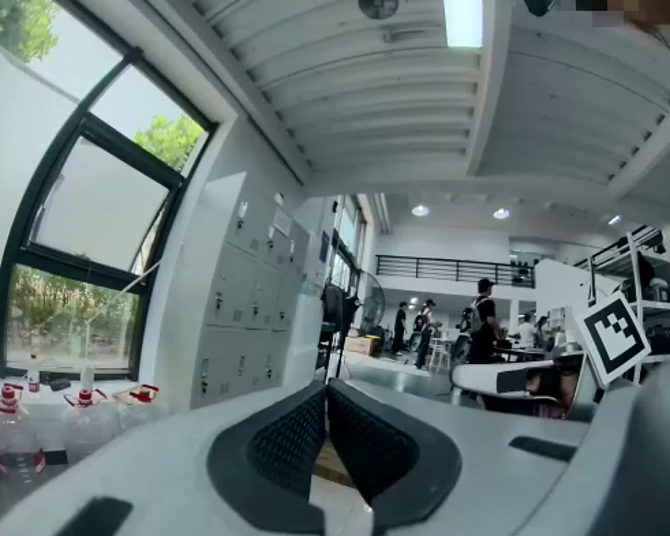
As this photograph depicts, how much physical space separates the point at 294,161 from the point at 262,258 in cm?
143.6

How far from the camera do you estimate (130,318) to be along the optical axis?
1.05 meters

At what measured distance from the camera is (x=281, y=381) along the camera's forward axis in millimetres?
1571

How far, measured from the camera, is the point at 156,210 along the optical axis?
123.7 centimetres

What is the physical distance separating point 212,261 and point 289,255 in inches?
27.56

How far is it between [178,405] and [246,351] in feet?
1.69

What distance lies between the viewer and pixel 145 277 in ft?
3.66

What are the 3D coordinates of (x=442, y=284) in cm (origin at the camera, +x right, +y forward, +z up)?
(373.6, 675.8, -54.4)

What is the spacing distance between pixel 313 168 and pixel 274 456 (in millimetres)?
2833

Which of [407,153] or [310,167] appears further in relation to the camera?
[310,167]

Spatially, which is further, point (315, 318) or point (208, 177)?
point (315, 318)

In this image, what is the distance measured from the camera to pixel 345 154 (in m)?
2.23

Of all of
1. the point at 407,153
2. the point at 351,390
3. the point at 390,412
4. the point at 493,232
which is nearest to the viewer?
the point at 390,412

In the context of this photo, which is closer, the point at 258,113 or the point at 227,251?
the point at 227,251

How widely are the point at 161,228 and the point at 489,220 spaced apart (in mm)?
8229

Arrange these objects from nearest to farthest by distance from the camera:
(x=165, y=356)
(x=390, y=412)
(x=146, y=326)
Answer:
(x=390, y=412) < (x=165, y=356) < (x=146, y=326)

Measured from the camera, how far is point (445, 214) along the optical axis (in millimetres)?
6575

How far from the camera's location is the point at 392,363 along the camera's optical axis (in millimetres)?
4407

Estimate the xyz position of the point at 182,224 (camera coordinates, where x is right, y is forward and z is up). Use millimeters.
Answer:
(-1066, 1220, 319)

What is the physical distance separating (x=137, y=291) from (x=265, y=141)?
5.799 feet

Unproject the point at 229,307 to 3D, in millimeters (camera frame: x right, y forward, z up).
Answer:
(-587, 1056, -221)

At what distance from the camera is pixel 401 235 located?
758.4cm

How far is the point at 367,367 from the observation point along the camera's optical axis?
3898 mm
